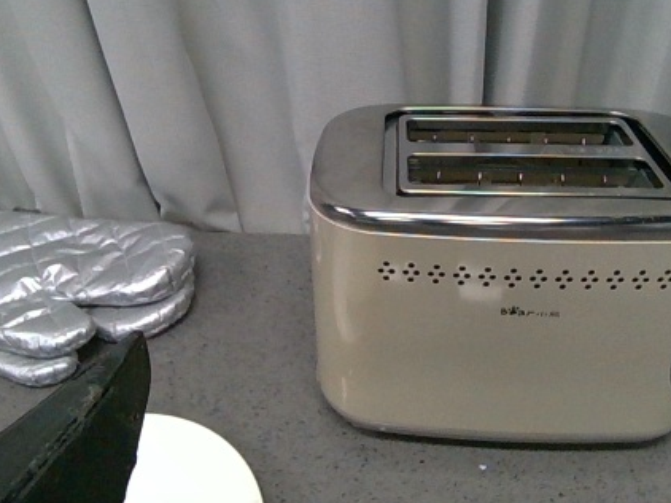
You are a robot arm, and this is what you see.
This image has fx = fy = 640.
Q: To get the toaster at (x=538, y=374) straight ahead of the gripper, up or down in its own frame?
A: down
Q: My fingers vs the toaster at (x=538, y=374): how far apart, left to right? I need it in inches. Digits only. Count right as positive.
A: +4.0
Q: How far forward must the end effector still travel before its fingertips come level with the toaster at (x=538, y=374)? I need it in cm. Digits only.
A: 19.0
